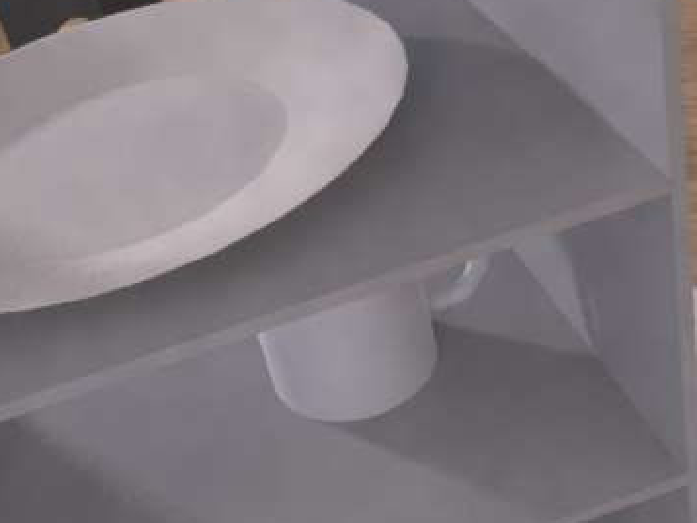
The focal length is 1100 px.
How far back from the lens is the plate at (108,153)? 494 millimetres.
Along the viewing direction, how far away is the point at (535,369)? 547 millimetres.
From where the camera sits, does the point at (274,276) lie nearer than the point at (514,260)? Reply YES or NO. YES.
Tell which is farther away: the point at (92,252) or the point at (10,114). The point at (10,114).
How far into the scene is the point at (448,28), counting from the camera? 532 millimetres.
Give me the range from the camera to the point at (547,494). 483 millimetres.
